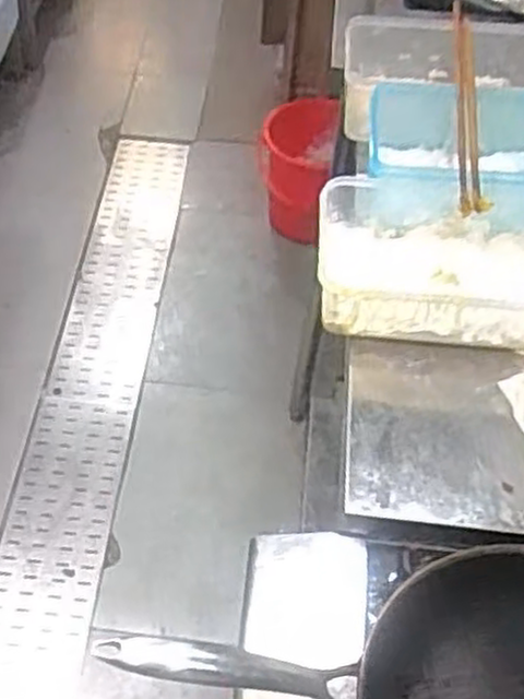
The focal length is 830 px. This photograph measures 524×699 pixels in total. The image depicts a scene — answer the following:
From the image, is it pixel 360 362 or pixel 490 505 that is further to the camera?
pixel 360 362

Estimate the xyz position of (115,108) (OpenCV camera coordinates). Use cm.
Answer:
(-45.6, -73.0, 262.6)

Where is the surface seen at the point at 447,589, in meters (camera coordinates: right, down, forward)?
(0.155, 0.202, 0.693)

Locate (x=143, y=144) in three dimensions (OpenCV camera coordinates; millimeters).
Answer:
(-345, -580, 2452)

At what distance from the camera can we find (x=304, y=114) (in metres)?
2.135

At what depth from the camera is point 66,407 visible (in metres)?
1.790

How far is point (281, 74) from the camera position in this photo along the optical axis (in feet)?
8.199

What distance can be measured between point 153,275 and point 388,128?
1156mm

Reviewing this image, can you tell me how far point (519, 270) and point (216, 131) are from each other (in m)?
1.715

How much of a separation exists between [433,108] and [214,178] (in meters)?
1.416

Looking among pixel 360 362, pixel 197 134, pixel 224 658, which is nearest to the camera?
pixel 224 658

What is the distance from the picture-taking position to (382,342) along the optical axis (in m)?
0.855

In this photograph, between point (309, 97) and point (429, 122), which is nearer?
point (429, 122)

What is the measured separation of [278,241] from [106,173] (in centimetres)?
56.6

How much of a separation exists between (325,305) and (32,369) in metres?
1.184

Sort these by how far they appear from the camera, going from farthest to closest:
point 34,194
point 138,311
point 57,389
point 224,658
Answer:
point 34,194 → point 138,311 → point 57,389 → point 224,658

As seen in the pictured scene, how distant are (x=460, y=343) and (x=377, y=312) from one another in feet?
0.323

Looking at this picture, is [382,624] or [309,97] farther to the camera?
[309,97]

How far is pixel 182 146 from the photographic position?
2.483m

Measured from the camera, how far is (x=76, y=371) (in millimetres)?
1874

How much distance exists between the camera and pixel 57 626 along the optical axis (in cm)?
146.7

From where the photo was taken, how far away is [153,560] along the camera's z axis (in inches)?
67.02

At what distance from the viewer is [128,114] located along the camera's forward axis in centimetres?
262.7
